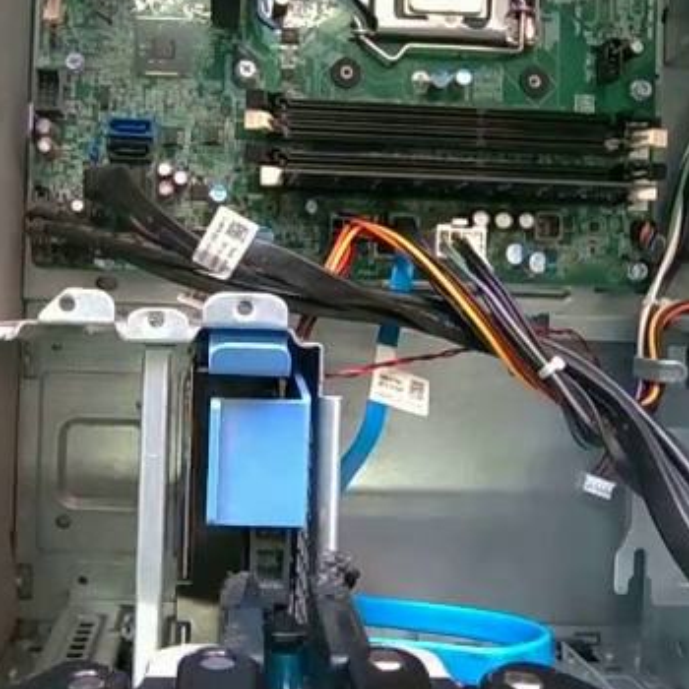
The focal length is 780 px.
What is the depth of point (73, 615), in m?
0.298
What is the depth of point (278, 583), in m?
0.164
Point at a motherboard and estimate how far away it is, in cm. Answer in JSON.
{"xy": [321, 24], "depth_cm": 30.2}
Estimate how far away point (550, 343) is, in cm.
25.5
